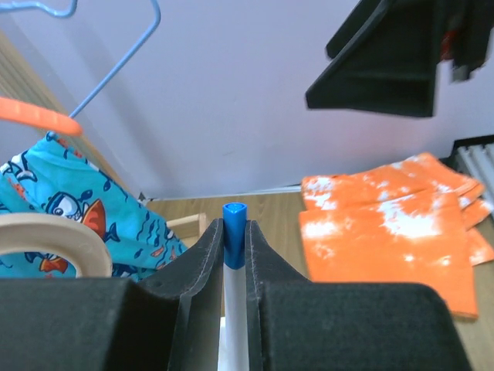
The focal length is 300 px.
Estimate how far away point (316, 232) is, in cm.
53.6
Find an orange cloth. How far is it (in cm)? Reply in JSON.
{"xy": [409, 239], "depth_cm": 49.6}
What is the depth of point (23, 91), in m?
0.365
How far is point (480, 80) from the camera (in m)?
0.538
